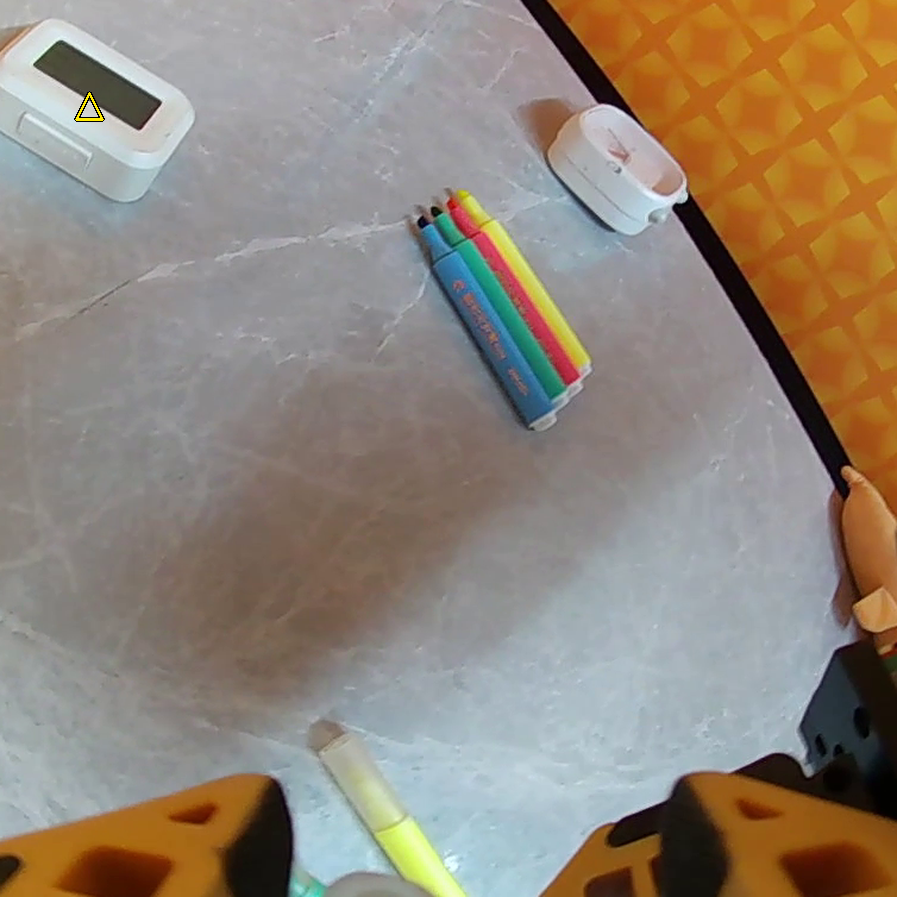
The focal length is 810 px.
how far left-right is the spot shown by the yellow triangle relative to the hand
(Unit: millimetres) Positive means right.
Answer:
-130
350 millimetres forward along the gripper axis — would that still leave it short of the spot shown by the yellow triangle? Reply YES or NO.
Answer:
NO
